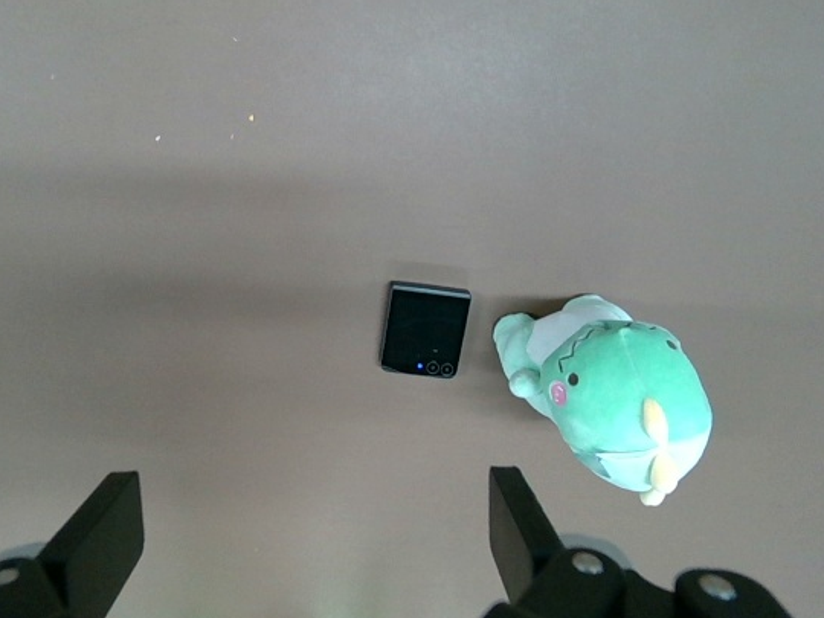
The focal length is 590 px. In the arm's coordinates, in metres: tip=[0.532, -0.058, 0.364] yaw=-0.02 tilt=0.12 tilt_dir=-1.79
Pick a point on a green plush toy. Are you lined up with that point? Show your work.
Green plush toy: pixel (620, 406)
Going straight down, the gripper lands at: (346, 237)
Error right in the picture ≈ 0.174 m
Error up in the picture ≈ -0.077 m
Picture right, in the arm's axes = (cos(yaw), sin(yaw)) = (cos(-0.02), sin(-0.02)) = (1.000, -0.020)
Picture up, in the arm's axes = (-sin(yaw), cos(yaw)) = (0.020, 1.000)
Move = error right * picture right + error up * picture up = 0.174 * (1.000, -0.020) + (-0.077) * (0.020, 1.000) = (0.172, -0.080) m
Goal = tip + move = (0.532, -0.058) + (0.172, -0.080) = (0.704, -0.138) m
Distance to move = sqrt(0.172^2 + (-0.080)^2) = 0.190 m
Lined up (within 0.02 m)? 0.190 >= 0.02, so no
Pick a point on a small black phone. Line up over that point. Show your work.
Small black phone: pixel (424, 330)
Going straight down, the gripper lands at: (346, 237)
Error right in the picture ≈ 0.069 m
Error up in the picture ≈ -0.084 m
Picture right, in the arm's axes = (cos(yaw), sin(yaw)) = (cos(-0.02), sin(-0.02)) = (1.000, -0.020)
Picture up, in the arm's axes = (-sin(yaw), cos(yaw)) = (0.020, 1.000)
Move = error right * picture right + error up * picture up = 0.069 * (1.000, -0.020) + (-0.084) * (0.020, 1.000) = (0.067, -0.085) m
Goal = tip + move = (0.532, -0.058) + (0.067, -0.085) = (0.599, -0.143) m
Distance to move = sqrt(0.067^2 + (-0.085)^2) = 0.108 m
Lined up before the move (within 0.02 m)? 0.108 >= 0.02, so no
